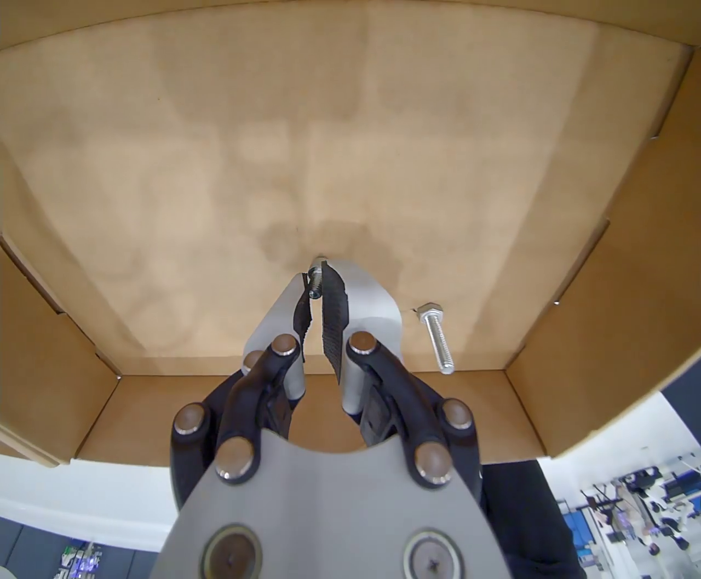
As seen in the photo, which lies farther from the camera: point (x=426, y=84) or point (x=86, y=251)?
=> point (x=86, y=251)
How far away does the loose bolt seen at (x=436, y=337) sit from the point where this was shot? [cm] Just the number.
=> 14.1
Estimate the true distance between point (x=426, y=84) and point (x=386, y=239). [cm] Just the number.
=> 6.2
